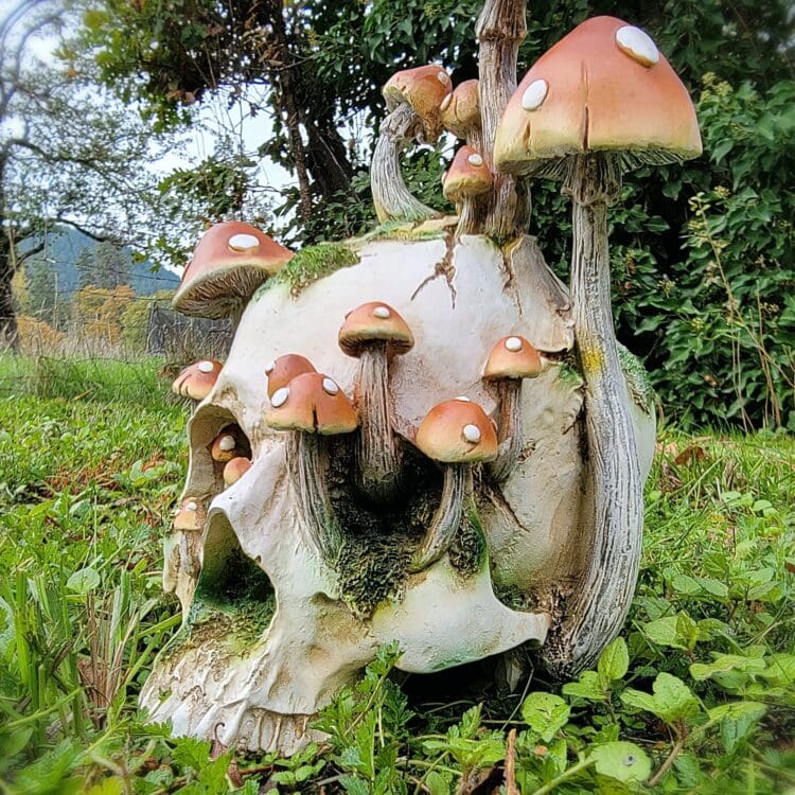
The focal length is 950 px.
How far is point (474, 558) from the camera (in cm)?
41.3
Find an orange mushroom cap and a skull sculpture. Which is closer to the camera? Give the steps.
Orange mushroom cap: at (598, 104), depth ≈ 37.1 cm
Skull sculpture: at (411, 512), depth ≈ 42.9 cm
Depths: 37.1 < 42.9
Answer: orange mushroom cap
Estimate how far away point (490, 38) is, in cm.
46.0
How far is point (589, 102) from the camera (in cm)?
37.2
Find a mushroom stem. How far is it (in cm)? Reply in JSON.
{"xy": [601, 429], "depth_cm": 43.5}
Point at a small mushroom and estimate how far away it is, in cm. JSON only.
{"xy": [372, 392], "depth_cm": 40.8}
